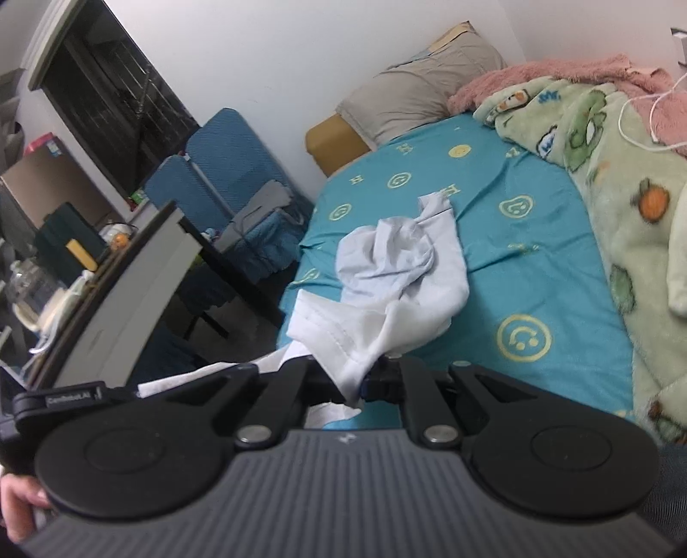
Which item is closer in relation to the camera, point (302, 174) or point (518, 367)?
point (518, 367)

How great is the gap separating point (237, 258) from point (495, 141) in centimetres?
112.0

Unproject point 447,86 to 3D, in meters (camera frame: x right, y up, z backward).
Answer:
(0.373, 0.689, -1.040)

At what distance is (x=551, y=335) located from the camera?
1.195 ft

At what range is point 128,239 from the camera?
0.965 metres

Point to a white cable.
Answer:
[652, 131]

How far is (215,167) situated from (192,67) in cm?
56.2

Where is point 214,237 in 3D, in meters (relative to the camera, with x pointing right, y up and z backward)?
(-0.721, 0.165, -1.610)

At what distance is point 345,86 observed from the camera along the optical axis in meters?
1.276

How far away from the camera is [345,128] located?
1.271 metres

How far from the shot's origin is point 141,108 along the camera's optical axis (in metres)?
1.411

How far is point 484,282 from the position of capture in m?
0.492

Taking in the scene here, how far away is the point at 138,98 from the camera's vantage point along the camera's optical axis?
1.372 m

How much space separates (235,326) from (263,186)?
2.620 ft

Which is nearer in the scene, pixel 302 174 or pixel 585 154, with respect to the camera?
pixel 585 154

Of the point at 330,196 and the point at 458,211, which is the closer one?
the point at 458,211

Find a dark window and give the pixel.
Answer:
[112,99]

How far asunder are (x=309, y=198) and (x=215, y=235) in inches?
21.59

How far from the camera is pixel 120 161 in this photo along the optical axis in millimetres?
1637
